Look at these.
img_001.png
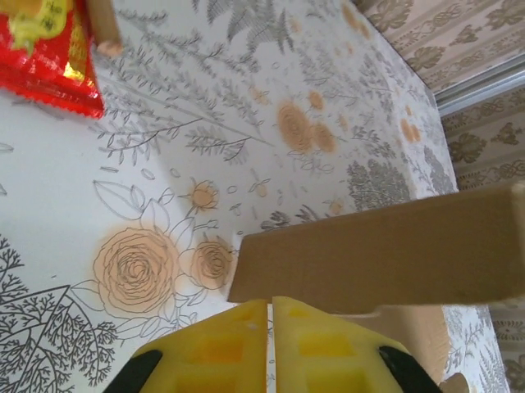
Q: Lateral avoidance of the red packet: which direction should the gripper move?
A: right
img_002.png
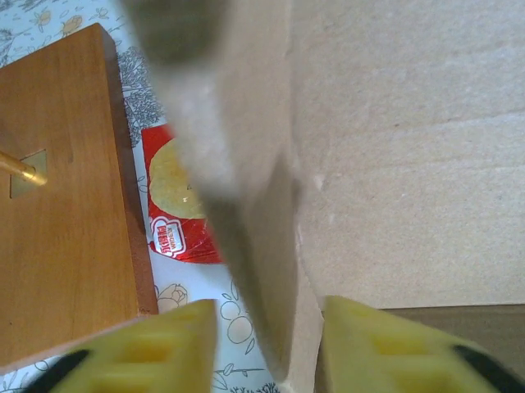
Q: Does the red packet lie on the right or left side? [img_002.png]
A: left
